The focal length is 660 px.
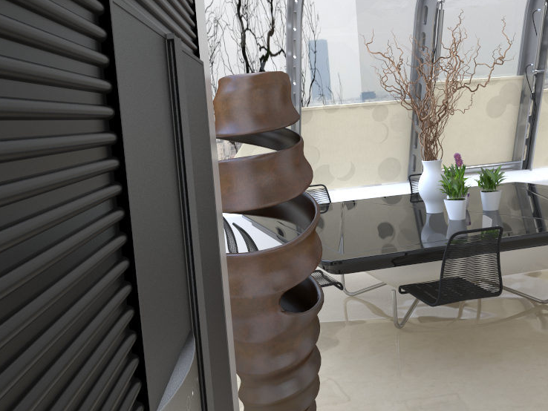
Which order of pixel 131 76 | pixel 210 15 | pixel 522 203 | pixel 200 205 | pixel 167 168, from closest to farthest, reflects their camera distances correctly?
pixel 131 76
pixel 167 168
pixel 200 205
pixel 522 203
pixel 210 15

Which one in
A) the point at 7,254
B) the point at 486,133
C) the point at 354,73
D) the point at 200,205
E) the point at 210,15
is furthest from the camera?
the point at 486,133

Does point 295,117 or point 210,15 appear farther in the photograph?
point 210,15

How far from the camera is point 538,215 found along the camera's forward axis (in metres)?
4.91

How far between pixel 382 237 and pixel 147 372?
3791 millimetres

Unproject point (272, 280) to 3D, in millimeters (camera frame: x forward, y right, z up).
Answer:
(2717, -5, -305)

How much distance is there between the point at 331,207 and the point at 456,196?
1230 mm

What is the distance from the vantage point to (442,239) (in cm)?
432

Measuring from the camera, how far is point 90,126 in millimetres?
710

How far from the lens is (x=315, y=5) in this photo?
23.2 ft

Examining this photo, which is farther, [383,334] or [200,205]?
[383,334]

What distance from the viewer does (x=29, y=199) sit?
52cm

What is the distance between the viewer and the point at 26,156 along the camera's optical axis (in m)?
0.51

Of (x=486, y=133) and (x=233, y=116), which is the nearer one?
(x=233, y=116)

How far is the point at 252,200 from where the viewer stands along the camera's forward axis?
267 cm

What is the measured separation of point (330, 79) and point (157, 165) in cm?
664

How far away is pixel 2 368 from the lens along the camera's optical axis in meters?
0.45

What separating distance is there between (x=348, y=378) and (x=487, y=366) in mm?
868

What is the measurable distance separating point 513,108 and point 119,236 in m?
8.17

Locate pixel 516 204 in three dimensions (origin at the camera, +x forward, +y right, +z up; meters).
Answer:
(5.51, 2.03, 0.01)

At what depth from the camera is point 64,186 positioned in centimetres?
60

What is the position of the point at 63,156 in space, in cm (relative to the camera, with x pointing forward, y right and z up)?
(61, -20, 5)

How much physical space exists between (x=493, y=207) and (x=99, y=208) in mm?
4963
